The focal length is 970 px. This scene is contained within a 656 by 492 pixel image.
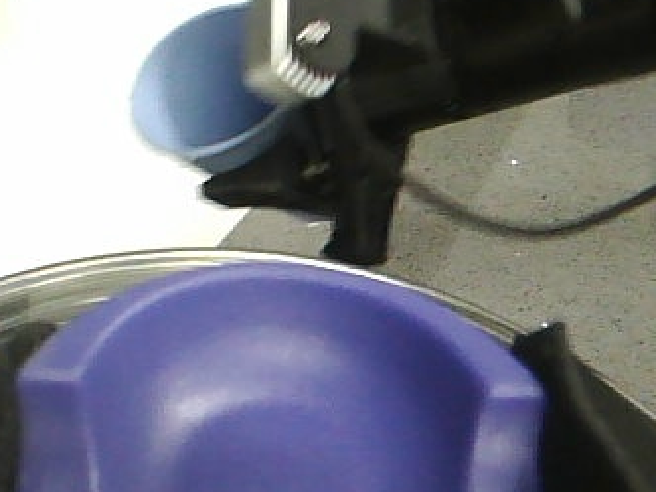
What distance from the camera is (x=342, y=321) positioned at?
0.105m

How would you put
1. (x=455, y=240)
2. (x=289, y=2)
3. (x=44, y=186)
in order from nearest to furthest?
(x=289, y=2) → (x=44, y=186) → (x=455, y=240)

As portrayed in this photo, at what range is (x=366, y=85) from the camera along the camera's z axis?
1.139 feet

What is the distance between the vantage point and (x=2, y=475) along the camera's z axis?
0.272 feet

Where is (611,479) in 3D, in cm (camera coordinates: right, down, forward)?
(2.3, 1.9, 8.3)

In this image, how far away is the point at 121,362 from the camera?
96 mm

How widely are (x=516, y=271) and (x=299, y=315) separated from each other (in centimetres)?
63.5

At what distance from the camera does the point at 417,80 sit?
0.344 m

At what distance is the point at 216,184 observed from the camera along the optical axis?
0.421 m

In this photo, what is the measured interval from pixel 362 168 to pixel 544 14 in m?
0.091

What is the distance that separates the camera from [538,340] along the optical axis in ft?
0.338

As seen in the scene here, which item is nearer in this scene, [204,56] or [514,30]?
[514,30]

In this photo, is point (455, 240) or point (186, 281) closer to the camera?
point (186, 281)

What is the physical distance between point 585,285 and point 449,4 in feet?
1.291

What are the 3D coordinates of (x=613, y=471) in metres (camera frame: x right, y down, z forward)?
(0.023, 0.018, 0.083)

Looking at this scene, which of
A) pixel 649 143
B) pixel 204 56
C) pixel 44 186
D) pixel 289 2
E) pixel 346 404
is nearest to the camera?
pixel 346 404

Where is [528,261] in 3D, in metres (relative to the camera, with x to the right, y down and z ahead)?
(0.149, 0.011, 0.733)

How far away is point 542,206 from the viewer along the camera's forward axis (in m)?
0.789

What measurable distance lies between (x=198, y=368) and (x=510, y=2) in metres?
0.258

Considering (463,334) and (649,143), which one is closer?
(463,334)

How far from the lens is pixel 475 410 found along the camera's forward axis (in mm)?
95

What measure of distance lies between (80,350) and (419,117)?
0.908 ft

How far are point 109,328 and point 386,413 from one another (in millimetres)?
29
